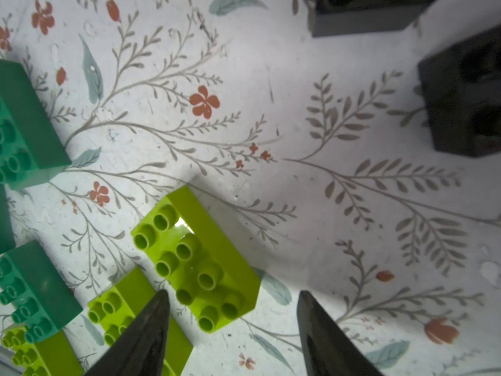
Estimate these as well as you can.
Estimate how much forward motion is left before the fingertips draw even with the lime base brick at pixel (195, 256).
1.3 centimeters
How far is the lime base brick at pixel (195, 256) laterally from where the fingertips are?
left 1.9 centimeters
